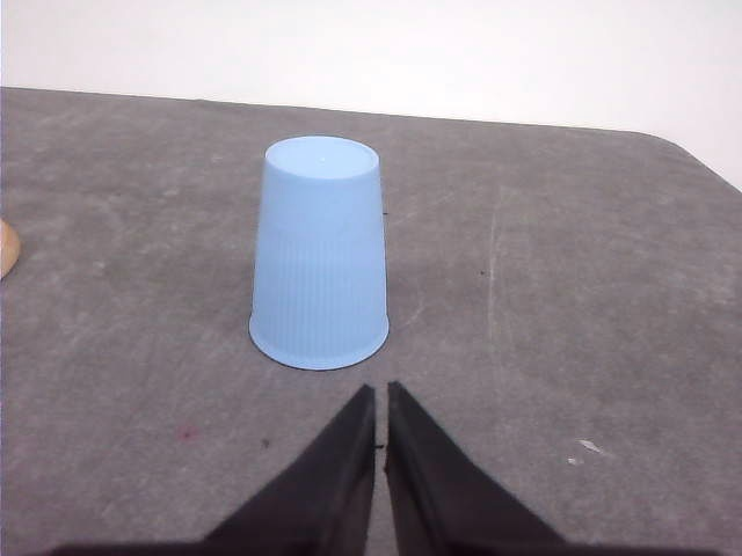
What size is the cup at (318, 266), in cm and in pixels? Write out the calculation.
Actual size ≈ 12.6 cm
Endpoints: (318, 136), (318, 370)
Size in the image = 370 − 136 = 234 px
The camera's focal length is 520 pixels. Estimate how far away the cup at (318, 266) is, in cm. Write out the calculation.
Depth = focal length × actual size / size in the image = 520 × 12.6 / 234 = 28.0 cm
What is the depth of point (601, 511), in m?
0.23
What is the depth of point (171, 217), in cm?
41.4
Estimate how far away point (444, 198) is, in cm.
48.4
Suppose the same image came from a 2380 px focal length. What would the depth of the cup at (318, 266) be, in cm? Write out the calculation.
Depth = focal length × actual size / size in the image = 2380 × 12.6 / 234 = 128.2 cm
